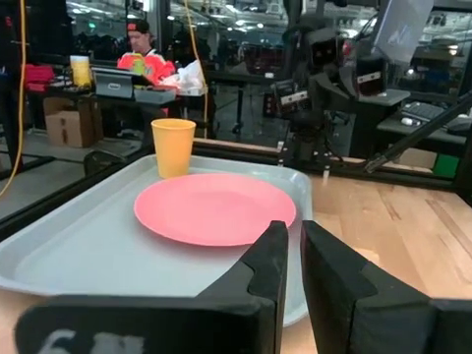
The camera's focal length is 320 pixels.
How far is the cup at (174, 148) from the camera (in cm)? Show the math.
Real size ≈ 6.8 cm
Edge pixels: (154, 148), (192, 148)
Apparent size = 192 − 154 = 38 px
Distance = focal length × real size ÷ apparent size = 320 × 6.8 ÷ 38 = 57.3 cm
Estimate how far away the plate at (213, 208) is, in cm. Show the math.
Real size ≈ 23.9 cm
Edge pixels: (134, 209), (295, 209)
Apparent size = 295 − 134 = 161 px
Distance = focal length × real size ÷ apparent size = 320 × 23.9 ÷ 161 = 47.5 cm
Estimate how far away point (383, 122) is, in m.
1.14
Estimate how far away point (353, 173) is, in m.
0.74
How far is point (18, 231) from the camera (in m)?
0.41
